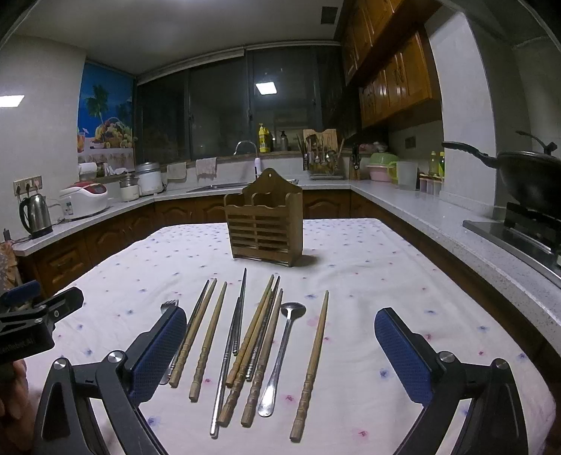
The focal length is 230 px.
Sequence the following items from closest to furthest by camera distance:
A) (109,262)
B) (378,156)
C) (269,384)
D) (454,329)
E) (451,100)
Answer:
(269,384) < (454,329) < (109,262) < (451,100) < (378,156)

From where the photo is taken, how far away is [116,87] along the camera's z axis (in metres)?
1.638

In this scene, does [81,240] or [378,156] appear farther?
[378,156]

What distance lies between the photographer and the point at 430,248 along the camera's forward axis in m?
0.464

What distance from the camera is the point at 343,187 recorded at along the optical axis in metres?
1.437

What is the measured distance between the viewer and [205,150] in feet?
7.123

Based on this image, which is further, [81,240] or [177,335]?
[81,240]

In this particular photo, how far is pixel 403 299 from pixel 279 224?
0.251 meters

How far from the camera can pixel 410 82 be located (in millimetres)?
863

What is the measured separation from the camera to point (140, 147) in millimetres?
2159

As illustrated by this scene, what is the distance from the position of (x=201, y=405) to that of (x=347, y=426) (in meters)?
0.129

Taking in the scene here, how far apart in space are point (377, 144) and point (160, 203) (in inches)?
74.70

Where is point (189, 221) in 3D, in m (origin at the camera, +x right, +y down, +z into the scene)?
(-0.659, -0.049, 1.590)

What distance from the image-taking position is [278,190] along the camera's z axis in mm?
477

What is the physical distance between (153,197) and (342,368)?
5.952 feet

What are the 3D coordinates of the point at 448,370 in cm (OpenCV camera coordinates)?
(5.7, 4.7, 5.1)

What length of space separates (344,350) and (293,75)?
237.3 cm

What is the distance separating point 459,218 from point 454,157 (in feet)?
1.206

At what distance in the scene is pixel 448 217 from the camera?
0.536 m

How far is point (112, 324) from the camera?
252mm

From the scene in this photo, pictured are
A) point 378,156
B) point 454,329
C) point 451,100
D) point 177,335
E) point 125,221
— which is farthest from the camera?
point 378,156

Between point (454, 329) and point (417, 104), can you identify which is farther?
point (417, 104)

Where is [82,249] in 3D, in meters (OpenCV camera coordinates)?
(-1.039, 0.093, 0.875)
